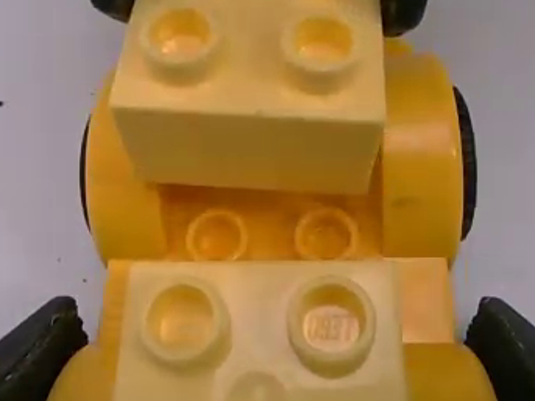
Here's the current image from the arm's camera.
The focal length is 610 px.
What translation, sideways and vertical only, points the jaws at the block @ (x=250, y=75)?
Answer:
left by 0.2 centimetres, then up by 4.5 centimetres
